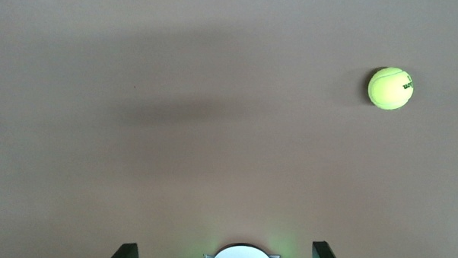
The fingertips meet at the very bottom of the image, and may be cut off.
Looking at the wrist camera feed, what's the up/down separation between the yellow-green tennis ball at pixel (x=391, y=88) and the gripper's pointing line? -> It's 105 mm up.
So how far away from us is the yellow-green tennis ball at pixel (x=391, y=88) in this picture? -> About 467 mm from the camera.
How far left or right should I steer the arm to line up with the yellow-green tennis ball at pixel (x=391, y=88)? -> It's 247 mm to the right.
